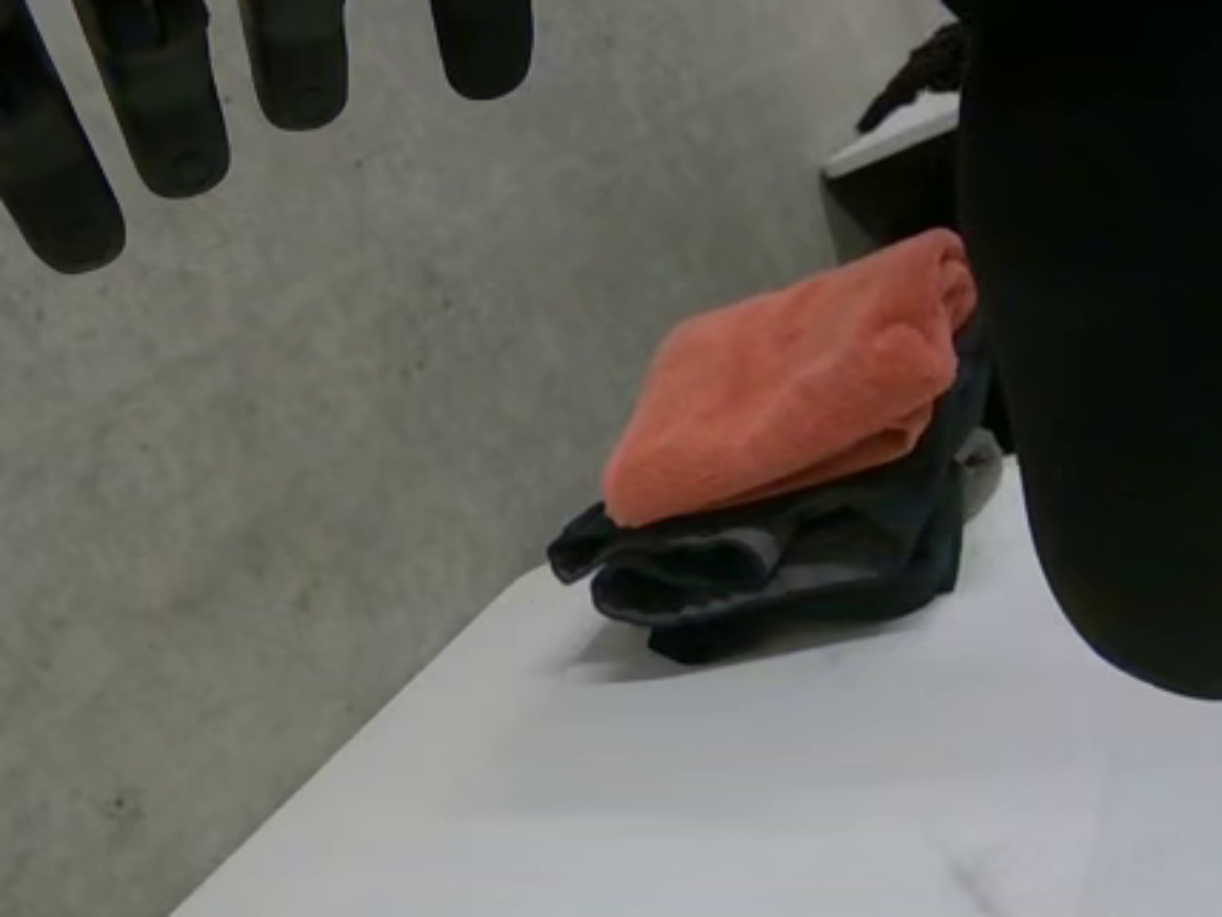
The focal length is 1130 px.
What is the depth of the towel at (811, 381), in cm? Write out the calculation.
Real size ≈ 20.0 cm
Edges: (612, 455), (958, 328)
Size in the image = √((958 - 612)² + (455 - 328)²) = 369 px
Depth = focal length · real size / size in the image = 1130 · 20.0 / 369 = 61.2 cm
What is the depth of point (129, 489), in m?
0.75
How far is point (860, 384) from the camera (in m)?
0.55
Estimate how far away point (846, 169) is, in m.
1.71
